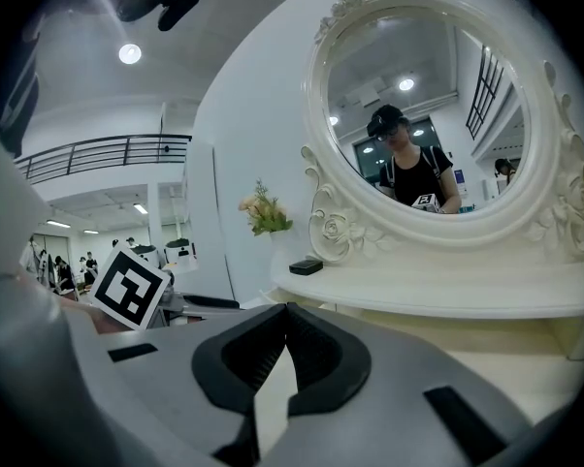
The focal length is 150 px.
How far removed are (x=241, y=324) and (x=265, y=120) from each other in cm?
71.4

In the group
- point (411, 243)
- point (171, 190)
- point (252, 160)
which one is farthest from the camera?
point (171, 190)

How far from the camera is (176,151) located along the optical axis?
102.37 inches

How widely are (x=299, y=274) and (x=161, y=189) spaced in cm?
384.1

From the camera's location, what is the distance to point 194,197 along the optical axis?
106.9 centimetres

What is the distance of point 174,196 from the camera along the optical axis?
2.92m

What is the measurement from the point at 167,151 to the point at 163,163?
18.81 inches

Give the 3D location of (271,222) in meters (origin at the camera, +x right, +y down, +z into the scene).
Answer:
(-0.060, -0.032, 0.417)

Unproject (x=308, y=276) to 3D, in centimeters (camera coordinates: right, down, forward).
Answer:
(3.6, 9.6, 31.9)

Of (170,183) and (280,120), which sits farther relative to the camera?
(170,183)

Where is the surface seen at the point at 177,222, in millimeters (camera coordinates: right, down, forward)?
(-2766, -263, 2976)

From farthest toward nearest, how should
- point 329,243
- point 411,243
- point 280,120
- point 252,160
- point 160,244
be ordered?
1. point 160,244
2. point 252,160
3. point 280,120
4. point 329,243
5. point 411,243

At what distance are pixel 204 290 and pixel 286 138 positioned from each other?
1.27m

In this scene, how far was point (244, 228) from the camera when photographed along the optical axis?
81.9 cm

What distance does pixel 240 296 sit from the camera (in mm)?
1109

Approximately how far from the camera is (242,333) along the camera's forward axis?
6.4cm

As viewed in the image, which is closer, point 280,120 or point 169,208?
point 280,120

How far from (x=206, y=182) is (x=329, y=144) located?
1.20 meters

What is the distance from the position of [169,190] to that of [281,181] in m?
3.83

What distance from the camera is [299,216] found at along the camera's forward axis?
18.60 inches

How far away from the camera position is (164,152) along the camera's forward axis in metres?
2.46

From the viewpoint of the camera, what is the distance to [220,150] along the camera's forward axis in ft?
3.31

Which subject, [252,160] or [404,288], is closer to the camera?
[404,288]
